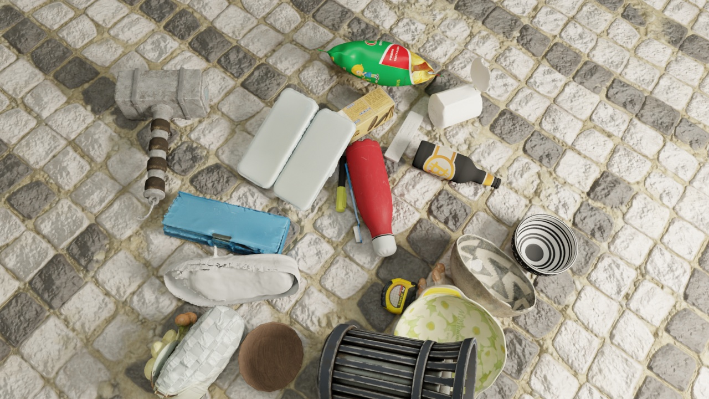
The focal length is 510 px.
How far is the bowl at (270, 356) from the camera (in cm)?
88.5
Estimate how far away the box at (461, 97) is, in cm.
106.8
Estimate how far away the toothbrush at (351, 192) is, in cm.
102.0
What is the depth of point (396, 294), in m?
0.929
